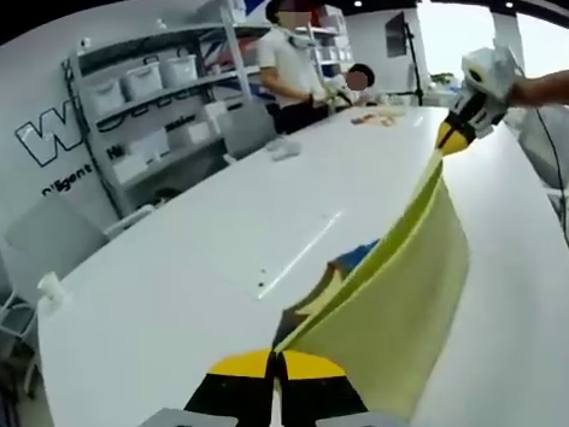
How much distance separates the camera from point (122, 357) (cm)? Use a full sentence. In camera coordinates, point (122, 357) has a depth of 31.3 cm.
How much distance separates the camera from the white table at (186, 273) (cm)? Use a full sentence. In camera coordinates, the white table at (186, 273) has a depth of 48.7 cm.
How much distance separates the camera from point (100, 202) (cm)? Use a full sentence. In camera coordinates, point (100, 202) has a depth of 191.3 cm.
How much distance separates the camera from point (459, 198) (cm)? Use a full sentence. In camera coordinates, point (459, 198) has a depth of 52.0 cm.
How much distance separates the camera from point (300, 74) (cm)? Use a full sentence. In camera coordinates, point (300, 74) has a depth of 138.9 cm.
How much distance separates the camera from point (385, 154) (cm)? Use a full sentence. In camera coordinates, point (385, 154) has a depth of 83.9 cm.
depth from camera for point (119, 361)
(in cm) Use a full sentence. The depth of point (119, 361) is 30.6 cm.
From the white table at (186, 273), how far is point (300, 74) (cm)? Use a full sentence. The distance separating the white table at (186, 273) and point (300, 74) is roughly 135.8 cm.
